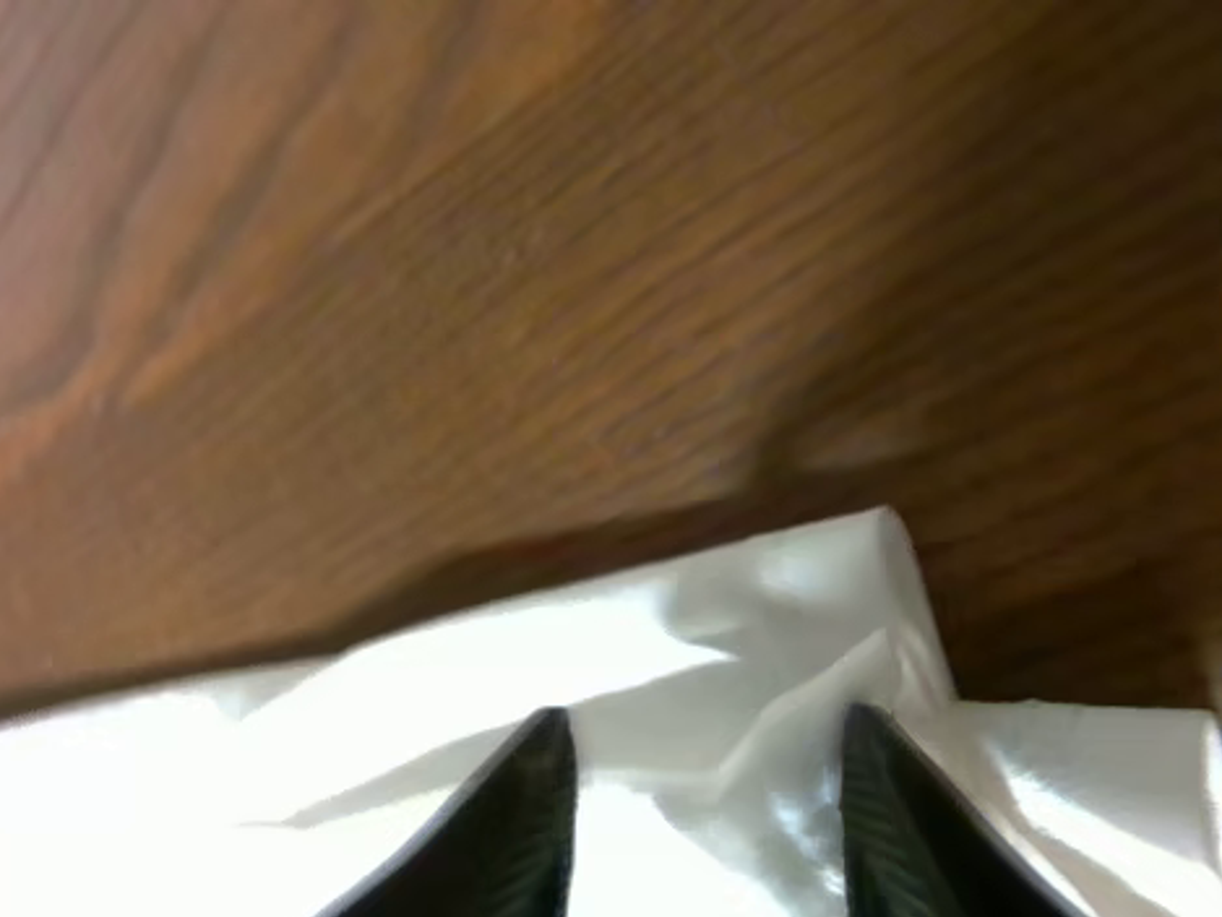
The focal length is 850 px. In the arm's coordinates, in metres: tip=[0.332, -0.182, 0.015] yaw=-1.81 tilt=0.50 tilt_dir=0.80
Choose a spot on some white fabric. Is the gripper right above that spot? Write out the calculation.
White fabric: pixel (108, 795)
Where the gripper would land: (795, 680)
Gap right in the picture ≈ -0.189 m
Gap up in the picture ≈ -0.073 m
Picture right, in the arm's axes = (cos(yaw), sin(yaw)) = (cos(-1.81), sin(-1.81)) = (-0.237, -0.972)
Picture up, in the arm's axes = (-sin(yaw), cos(yaw)) = (0.972, -0.237)
Move = gap right × picture right + gap up × picture up = -0.189 × (-0.237, -0.972) + (-0.073) × (0.972, -0.237) = (-0.026, 0.201) m
New position = tip + move = (0.332, -0.182) + (-0.026, 0.201) = (0.306, 0.019) m
Length of the move = √((-0.026)² + 0.201²) = 0.203 m
Lined up (within 0.02 m)? 0.203 ≥ 0.02, so no
